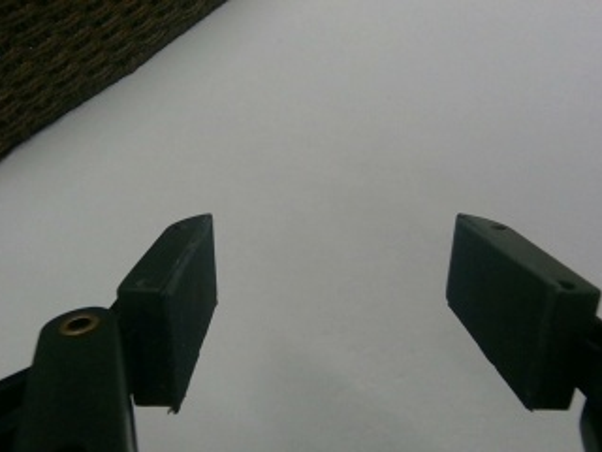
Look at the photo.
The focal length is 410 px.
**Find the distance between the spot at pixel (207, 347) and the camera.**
20.4 cm

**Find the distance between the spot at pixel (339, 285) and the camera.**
21.2 cm

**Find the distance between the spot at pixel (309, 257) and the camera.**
22.3 cm

